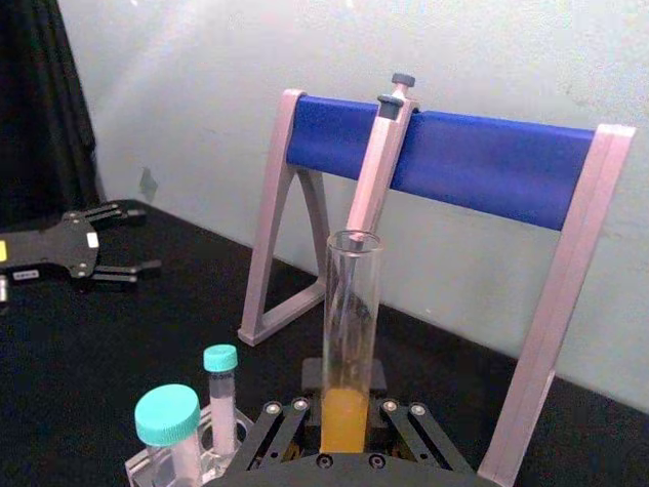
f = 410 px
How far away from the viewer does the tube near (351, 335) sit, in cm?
12.0 centimetres

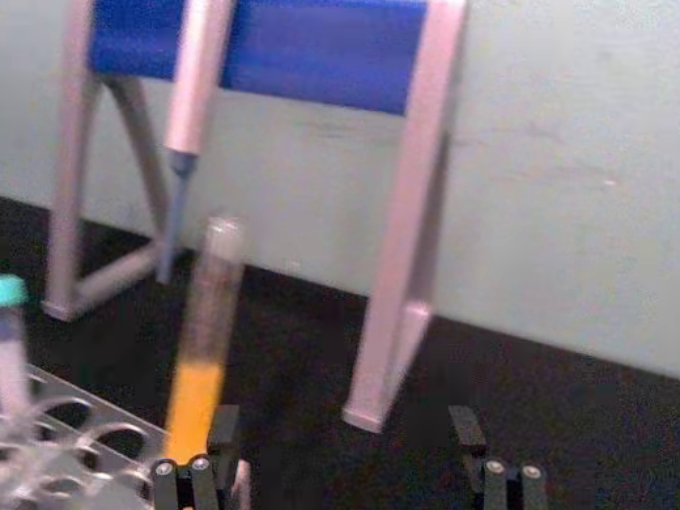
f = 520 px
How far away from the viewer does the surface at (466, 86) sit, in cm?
41.5 centimetres

